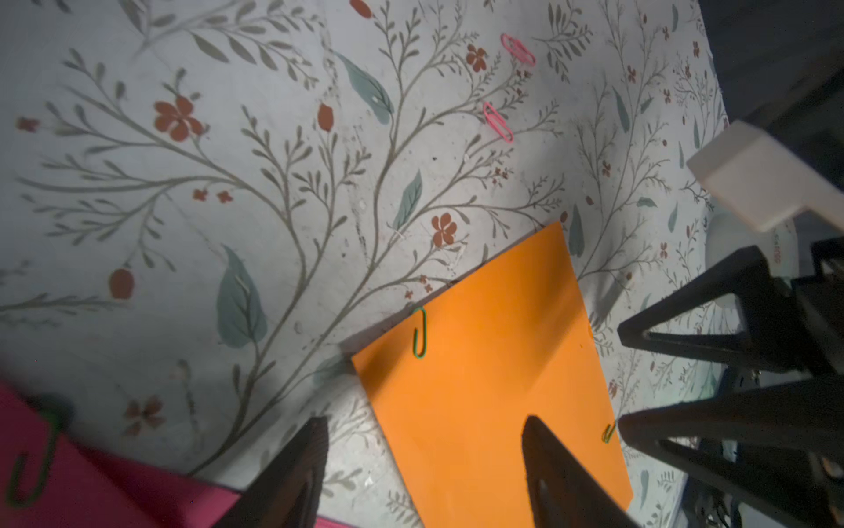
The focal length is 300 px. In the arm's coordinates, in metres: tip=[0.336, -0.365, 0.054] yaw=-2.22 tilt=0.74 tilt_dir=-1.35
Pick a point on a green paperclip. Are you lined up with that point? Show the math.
Green paperclip: at (420, 356)
Spot straight below the gripper: (378, 395)
Gap right in the image ~ 0.022 m
Gap up in the image ~ 0.013 m
Image right, in the arm's axes = (cos(yaw), sin(yaw)) = (cos(-2.22), sin(-2.22)) = (-0.605, -0.797)
Image up, in the arm's axes = (-sin(yaw), cos(yaw)) = (0.797, -0.605)
Move = gap right * image right + gap up * image up = 0.022 * (-0.605, -0.797) + 0.013 * (0.797, -0.605) = (-0.003, -0.025) m
Goal = tip + move = (0.336, -0.365) + (-0.003, -0.025) = (0.333, -0.390) m
Distance to move = sqrt((-0.003)**2 + (-0.025)**2) = 0.025 m
Lined up (within 0.02 m)? 0.025 >= 0.02, so no
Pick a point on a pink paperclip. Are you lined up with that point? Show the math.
Pink paperclip: at (493, 118)
Spot straight below the gripper: (378, 395)
Gap right in the image ~ 0.066 m
Gap up in the image ~ 0.130 m
Image right, in the arm's axes = (cos(yaw), sin(yaw)) = (cos(-2.22), sin(-2.22)) = (-0.605, -0.797)
Image up, in the arm's axes = (-sin(yaw), cos(yaw)) = (0.797, -0.605)
Move = gap right * image right + gap up * image up = 0.066 * (-0.605, -0.797) + 0.130 * (0.797, -0.605) = (0.064, -0.131) m
Goal = tip + move = (0.336, -0.365) + (0.064, -0.131) = (0.400, -0.496) m
Distance to move = sqrt(0.064**2 + (-0.131)**2) = 0.146 m
Lined up (within 0.02 m)? 0.146 >= 0.02, so no
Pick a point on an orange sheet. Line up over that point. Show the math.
Orange sheet: at (508, 364)
Spot straight below the gripper: (378, 395)
Gap right in the image ~ 0.078 m
Gap up in the image ~ 0.003 m
Image right, in the arm's axes = (cos(yaw), sin(yaw)) = (cos(-2.22), sin(-2.22)) = (-0.605, -0.797)
Image up, in the arm's axes = (-sin(yaw), cos(yaw)) = (0.797, -0.605)
Move = gap right * image right + gap up * image up = 0.078 * (-0.605, -0.797) + 0.003 * (0.797, -0.605) = (-0.045, -0.064) m
Goal = tip + move = (0.336, -0.365) + (-0.045, -0.064) = (0.291, -0.429) m
Distance to move = sqrt((-0.045)**2 + (-0.064)**2) = 0.078 m
Lined up before the move (within 0.02 m)? 0.078 >= 0.02, so no
